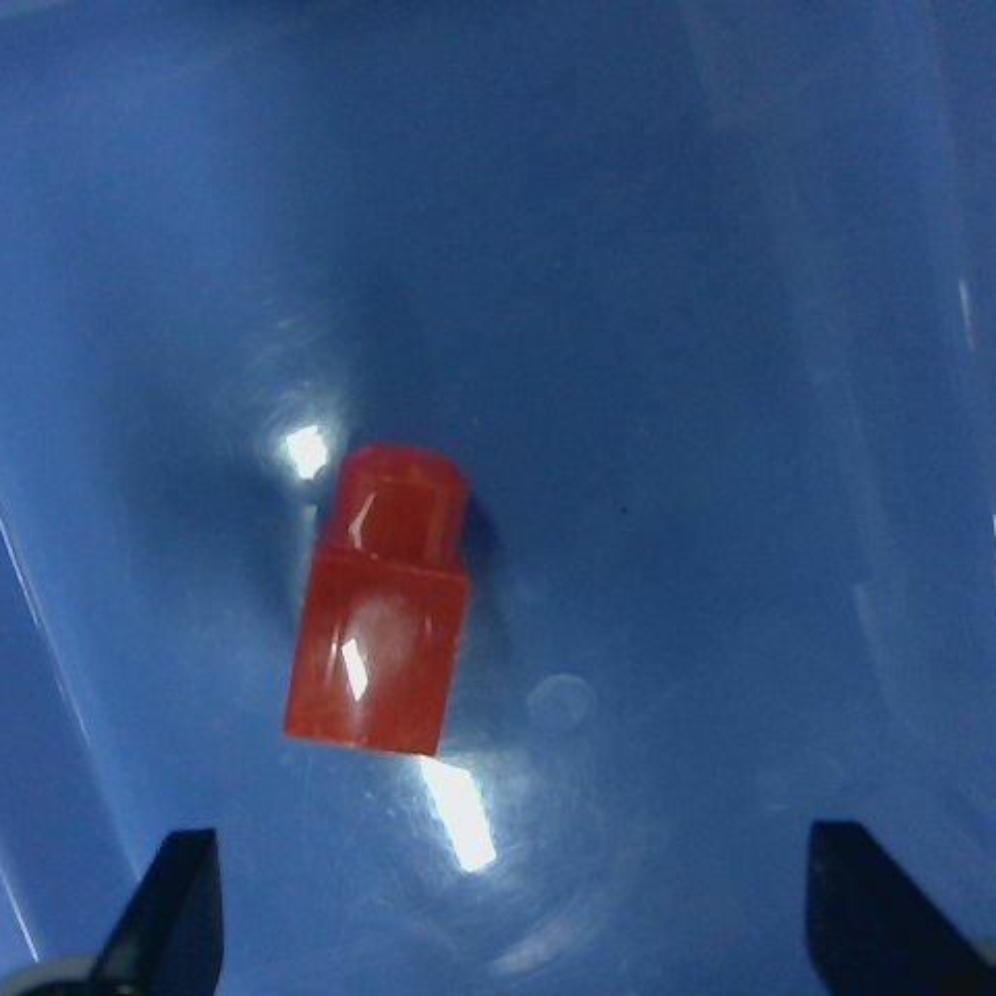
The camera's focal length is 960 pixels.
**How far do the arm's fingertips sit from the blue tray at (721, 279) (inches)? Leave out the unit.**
4.9

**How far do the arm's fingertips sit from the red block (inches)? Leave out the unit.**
2.1

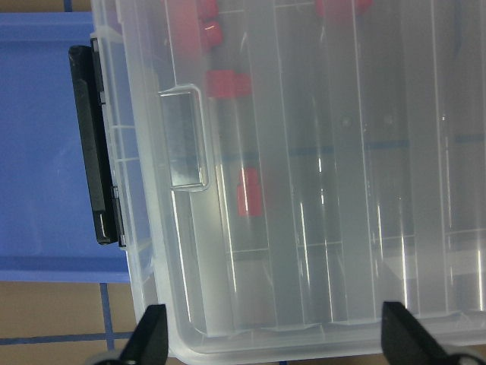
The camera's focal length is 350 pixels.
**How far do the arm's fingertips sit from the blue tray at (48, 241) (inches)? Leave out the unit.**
16.8

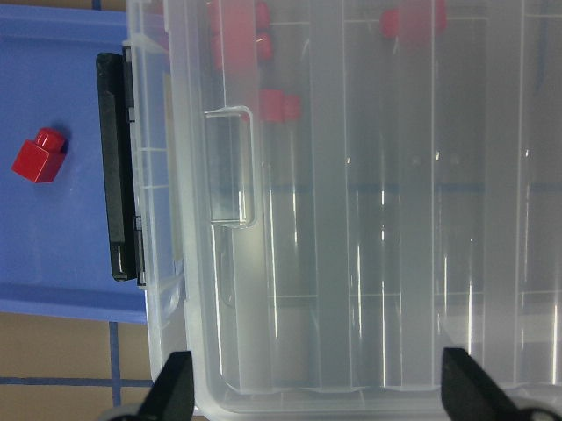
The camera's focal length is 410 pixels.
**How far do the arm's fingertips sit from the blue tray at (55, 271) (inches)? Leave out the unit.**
16.8

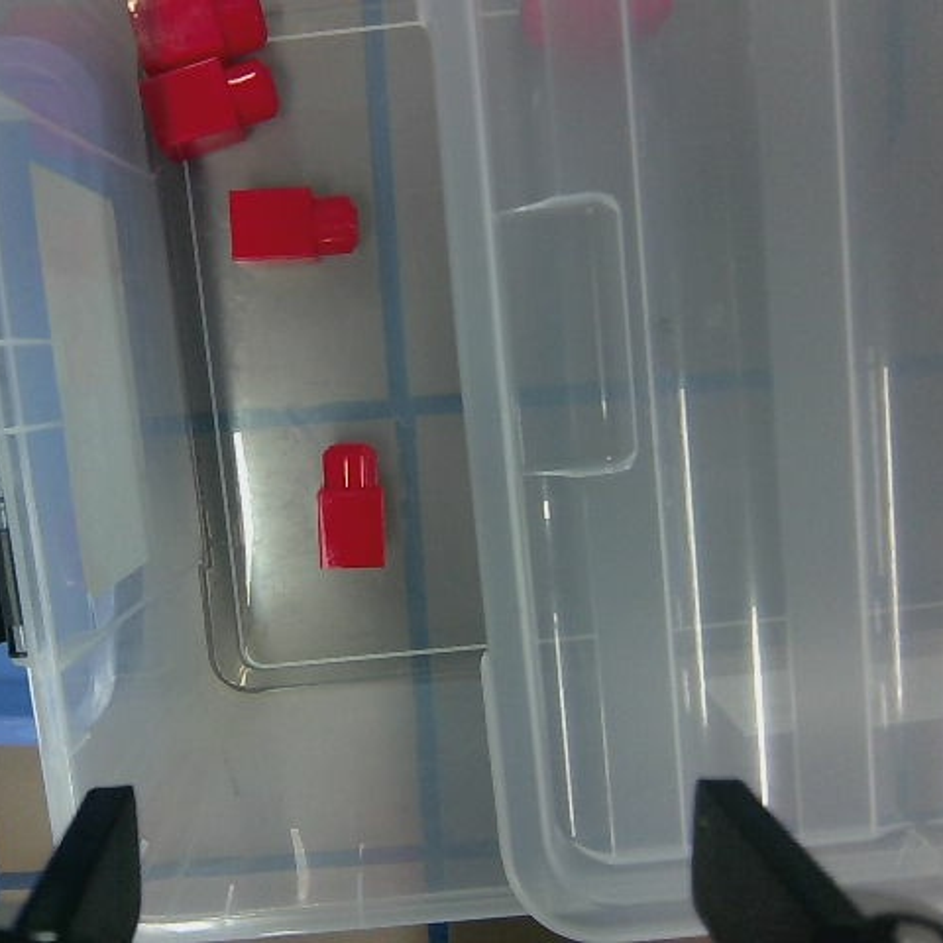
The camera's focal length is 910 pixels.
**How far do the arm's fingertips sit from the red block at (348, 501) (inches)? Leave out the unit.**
10.5

